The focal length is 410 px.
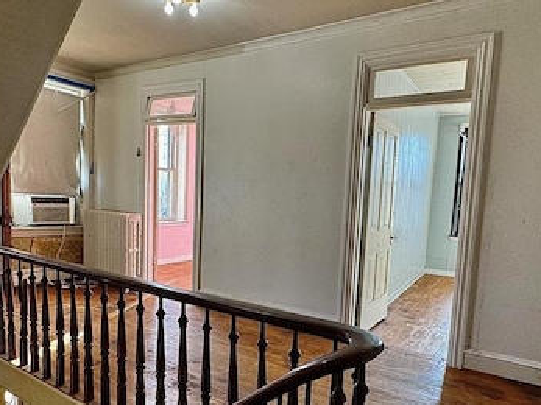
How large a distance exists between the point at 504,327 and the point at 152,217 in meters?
3.72

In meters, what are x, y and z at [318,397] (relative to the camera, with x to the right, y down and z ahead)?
(0.29, 1.16, 2.35)

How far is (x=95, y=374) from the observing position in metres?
2.60

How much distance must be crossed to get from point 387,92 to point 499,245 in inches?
62.0

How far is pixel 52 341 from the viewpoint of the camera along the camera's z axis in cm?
323

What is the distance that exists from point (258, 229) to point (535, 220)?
2.20m

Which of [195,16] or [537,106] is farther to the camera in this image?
[195,16]

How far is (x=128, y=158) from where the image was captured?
16.2 feet

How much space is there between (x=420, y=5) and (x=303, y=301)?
2441 mm

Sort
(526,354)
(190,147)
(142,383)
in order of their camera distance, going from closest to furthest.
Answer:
(142,383) → (526,354) → (190,147)

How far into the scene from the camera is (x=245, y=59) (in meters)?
3.95

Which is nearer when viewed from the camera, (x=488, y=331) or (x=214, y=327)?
(x=488, y=331)

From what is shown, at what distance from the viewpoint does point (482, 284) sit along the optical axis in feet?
9.07

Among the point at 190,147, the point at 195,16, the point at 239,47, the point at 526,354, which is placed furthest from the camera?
the point at 190,147

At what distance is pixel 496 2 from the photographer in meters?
2.77

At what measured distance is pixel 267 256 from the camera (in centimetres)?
382

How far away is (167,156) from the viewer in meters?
7.18

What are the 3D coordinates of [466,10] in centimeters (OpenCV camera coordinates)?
(131, -127, 288)

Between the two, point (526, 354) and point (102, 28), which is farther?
point (102, 28)

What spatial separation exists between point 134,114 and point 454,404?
4.27 meters

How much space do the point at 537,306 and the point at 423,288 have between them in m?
3.22

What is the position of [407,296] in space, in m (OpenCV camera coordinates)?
(1.76, 1.23, 5.22)

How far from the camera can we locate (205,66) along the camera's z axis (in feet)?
13.8
